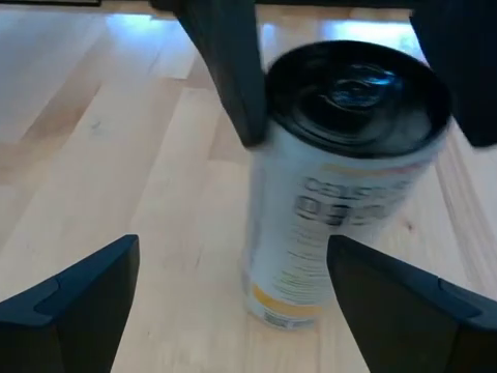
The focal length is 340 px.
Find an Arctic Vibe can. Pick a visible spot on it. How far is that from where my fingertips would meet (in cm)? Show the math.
Where the fingertips would meet: pixel (231, 248), depth ~ 11.0 cm
Arctic Vibe can: pixel (359, 113), depth ~ 9.5 cm
Forward = object depth - fingertip depth = 9.5 - 11.0 = -1.5 cm
Right of the fingertips ~ 3.5 cm
Down from the fingertips ~ -4.1 cm
Distance = sqrt(forward**2 + right**2 + down**2) = sqrt((-1.5)**2 + 3.5**2 + (-4.1)**2) = 5.6 cm
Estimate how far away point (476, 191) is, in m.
0.258
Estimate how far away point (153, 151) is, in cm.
30.4
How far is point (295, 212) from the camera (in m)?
0.112
